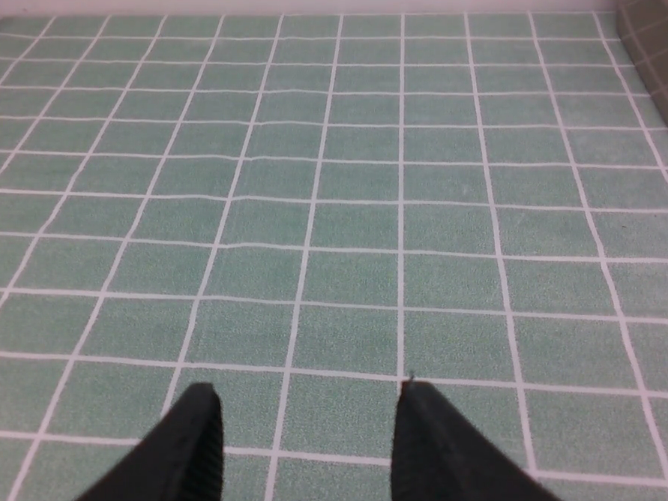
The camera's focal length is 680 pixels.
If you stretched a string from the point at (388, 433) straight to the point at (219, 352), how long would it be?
Somewhere around 8.1 cm.
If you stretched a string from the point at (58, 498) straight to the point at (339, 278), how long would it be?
Somewhere around 15.5 cm.
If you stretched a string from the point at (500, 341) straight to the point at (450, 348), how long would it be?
Somewhere around 2.2 cm.
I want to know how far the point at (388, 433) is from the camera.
That's 26.3 cm.
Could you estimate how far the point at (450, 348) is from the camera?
29.5 cm from the camera.
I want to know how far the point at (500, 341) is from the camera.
Approximately 29.8 cm.
